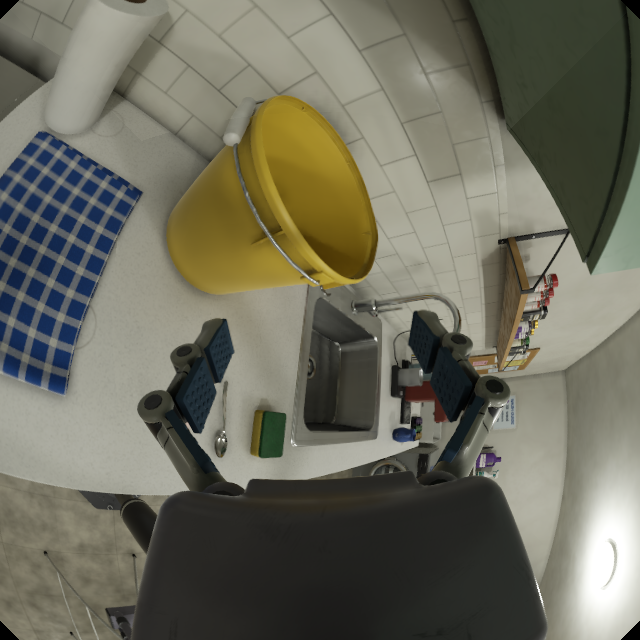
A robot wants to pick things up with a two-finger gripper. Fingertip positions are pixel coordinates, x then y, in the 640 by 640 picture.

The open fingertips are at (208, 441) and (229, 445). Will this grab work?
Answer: Yes

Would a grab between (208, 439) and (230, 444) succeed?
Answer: Yes

